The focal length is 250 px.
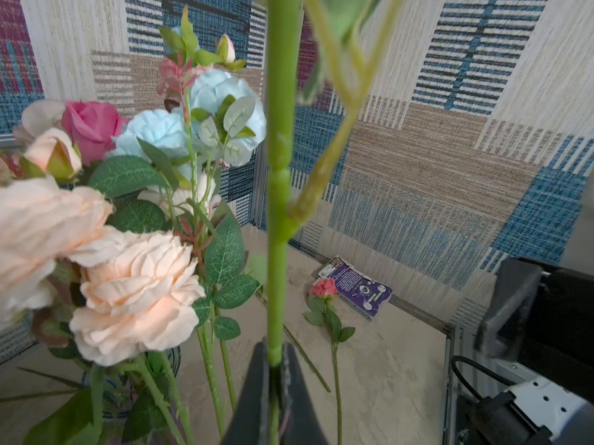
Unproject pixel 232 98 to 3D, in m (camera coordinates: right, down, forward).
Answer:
(-0.053, -0.094, 0.196)

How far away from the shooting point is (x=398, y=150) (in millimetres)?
659

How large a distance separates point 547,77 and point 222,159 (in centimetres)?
62.1

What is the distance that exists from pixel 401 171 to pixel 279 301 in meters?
0.674

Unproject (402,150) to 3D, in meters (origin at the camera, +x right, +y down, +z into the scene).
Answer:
(0.266, -0.174, 0.655)

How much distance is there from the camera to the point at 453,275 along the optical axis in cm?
70.2

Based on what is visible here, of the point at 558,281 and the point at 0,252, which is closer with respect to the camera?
the point at 0,252

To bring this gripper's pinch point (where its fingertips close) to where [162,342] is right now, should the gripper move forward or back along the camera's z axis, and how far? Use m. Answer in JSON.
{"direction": "forward", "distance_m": 0.031}

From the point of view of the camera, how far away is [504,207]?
0.593 meters

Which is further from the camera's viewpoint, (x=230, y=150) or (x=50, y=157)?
(x=230, y=150)

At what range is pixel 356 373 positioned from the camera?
1.858ft

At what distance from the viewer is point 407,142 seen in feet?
2.107

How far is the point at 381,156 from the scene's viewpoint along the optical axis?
68.8 centimetres

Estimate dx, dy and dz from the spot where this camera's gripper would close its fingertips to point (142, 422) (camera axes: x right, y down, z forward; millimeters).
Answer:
(-86, 67, 53)

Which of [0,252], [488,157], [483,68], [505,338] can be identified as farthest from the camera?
[488,157]

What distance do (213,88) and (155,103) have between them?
1.374 ft

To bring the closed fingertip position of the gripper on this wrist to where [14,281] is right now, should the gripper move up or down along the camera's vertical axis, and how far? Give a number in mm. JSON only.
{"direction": "up", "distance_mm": 28}

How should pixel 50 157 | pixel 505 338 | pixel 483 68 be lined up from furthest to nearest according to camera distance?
pixel 483 68 → pixel 505 338 → pixel 50 157

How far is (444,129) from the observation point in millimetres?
594

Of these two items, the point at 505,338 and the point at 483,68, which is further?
the point at 483,68

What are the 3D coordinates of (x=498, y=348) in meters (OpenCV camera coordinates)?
(0.122, 0.072, 0.165)

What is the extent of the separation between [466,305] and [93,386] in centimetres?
82.2

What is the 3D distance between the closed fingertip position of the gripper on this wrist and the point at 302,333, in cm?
56.4

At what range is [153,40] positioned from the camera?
1.492 feet

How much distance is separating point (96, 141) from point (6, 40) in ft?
0.984

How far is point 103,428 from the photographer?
0.144 m
